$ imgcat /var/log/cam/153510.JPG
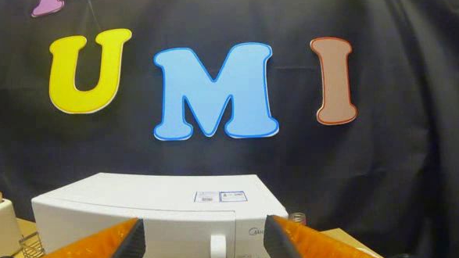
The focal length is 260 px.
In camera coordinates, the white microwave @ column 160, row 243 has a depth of 31 cm.
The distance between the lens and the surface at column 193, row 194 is 41 cm.
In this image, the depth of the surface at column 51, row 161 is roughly 69 cm.
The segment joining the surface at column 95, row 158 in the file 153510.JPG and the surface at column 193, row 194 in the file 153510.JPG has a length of 45 cm.
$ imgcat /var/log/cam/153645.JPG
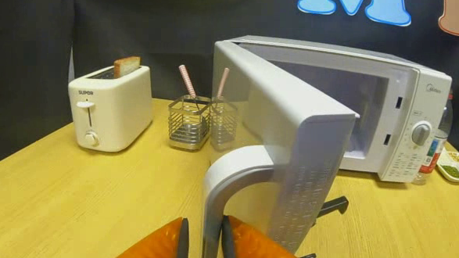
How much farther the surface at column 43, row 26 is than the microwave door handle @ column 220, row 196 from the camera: 54 cm.
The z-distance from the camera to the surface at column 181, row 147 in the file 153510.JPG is 71 cm.
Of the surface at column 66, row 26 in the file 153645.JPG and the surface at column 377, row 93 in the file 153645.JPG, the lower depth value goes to the surface at column 377, row 93 in the file 153645.JPG.
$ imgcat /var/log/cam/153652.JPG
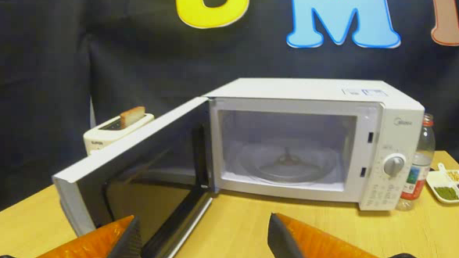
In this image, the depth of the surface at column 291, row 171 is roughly 54 cm.
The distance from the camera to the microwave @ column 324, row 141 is 65 cm.
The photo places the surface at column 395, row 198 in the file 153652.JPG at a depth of 39 cm.
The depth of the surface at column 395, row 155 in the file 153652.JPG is 37 cm.
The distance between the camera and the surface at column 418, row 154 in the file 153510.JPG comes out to 66 cm.
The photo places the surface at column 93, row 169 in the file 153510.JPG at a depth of 70 cm.
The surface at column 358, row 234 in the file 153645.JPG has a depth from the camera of 31 cm.
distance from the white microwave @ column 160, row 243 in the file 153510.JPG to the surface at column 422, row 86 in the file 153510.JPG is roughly 90 cm
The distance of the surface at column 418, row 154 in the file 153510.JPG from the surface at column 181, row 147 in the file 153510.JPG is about 75 cm.
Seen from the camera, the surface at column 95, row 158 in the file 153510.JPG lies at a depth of 70 cm.
